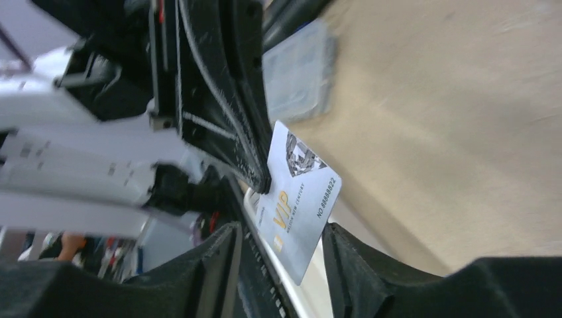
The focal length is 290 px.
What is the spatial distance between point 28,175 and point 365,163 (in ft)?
1.48

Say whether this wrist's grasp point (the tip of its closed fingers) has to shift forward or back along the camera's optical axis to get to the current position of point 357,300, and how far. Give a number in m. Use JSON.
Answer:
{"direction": "back", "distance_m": 0.051}

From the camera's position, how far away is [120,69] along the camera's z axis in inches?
9.93

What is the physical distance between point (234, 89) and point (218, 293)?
0.12 meters

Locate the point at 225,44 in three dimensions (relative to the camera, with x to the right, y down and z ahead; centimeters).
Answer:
(-3.9, -7.7, 18.6)

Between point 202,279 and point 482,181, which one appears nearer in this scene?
point 202,279

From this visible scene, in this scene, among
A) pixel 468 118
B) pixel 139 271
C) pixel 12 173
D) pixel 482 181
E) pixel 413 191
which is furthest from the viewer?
pixel 139 271

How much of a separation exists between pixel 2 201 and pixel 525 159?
123.4 centimetres

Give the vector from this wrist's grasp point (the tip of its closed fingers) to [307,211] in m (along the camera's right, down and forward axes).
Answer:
(0.013, -0.001, 0.001)

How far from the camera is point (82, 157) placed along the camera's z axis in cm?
43.1

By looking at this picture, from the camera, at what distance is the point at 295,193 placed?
0.506ft

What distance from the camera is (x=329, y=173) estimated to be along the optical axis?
0.434 feet

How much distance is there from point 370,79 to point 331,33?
0.431 ft

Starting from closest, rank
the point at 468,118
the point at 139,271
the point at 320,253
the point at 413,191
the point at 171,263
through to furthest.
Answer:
the point at 171,263
the point at 468,118
the point at 413,191
the point at 320,253
the point at 139,271

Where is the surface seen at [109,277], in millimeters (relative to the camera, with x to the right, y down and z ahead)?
(-842, 542, 1351)

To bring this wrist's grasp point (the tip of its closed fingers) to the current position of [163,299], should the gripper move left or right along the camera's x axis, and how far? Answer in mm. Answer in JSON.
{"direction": "left", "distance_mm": 24}

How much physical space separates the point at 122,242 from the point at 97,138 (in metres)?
0.73

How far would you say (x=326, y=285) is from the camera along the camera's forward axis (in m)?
0.34

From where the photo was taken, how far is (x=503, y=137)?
0.24 meters

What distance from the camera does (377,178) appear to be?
326mm

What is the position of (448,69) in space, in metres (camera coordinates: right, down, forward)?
(0.166, -0.096, 0.292)

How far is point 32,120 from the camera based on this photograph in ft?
0.98

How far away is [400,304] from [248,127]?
135mm

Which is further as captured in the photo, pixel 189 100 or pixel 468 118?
pixel 468 118

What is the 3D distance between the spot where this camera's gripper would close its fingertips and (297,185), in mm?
17

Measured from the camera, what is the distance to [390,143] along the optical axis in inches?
12.75

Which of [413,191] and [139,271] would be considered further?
[139,271]
